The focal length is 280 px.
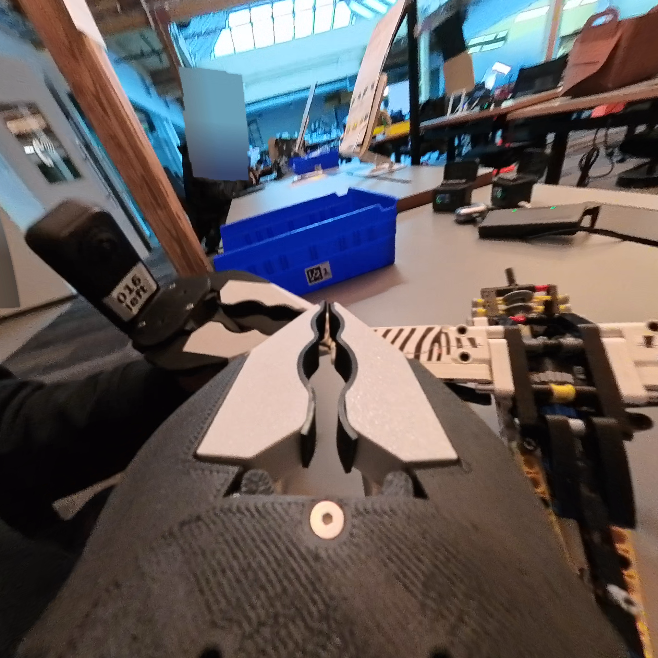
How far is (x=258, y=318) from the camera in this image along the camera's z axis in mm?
215

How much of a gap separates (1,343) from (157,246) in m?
2.71

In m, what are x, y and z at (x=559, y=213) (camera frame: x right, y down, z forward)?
(0.340, -0.170, 0.407)

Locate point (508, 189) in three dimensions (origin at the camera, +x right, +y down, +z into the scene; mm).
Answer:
(341, -266, 524)

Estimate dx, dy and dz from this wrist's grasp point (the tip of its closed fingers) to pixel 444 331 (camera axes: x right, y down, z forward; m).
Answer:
(0.065, 0.016, 0.003)

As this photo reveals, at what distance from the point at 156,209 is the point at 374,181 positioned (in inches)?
49.88

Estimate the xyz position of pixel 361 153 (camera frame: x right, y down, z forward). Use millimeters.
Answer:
(120, -657, 1030)

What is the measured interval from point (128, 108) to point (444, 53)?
2257mm

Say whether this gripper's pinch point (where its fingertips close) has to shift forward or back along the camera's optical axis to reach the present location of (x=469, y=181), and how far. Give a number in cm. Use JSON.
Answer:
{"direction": "forward", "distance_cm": 44.1}

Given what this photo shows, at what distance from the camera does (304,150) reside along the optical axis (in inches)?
86.58

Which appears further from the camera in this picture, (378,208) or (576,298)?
(378,208)

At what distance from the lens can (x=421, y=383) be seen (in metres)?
0.08

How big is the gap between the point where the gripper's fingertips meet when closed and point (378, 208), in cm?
30.5

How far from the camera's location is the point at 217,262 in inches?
14.83

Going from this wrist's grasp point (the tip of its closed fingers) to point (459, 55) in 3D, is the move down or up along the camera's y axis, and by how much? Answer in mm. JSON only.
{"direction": "up", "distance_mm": 2004}

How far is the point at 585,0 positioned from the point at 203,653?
8.06 metres

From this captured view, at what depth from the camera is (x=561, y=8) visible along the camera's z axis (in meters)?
4.62

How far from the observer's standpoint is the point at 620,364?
12.3cm

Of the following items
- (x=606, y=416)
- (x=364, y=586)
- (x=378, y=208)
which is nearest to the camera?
(x=364, y=586)

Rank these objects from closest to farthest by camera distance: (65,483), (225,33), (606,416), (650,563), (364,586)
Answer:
1. (364,586)
2. (606,416)
3. (650,563)
4. (65,483)
5. (225,33)

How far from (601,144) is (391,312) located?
4670mm

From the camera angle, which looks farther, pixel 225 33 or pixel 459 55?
pixel 225 33

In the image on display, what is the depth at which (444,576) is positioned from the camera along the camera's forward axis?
4.3 cm

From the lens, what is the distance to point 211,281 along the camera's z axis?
228mm

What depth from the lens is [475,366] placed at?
140mm

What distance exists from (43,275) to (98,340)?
1739mm

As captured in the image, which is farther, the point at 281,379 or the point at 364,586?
the point at 281,379
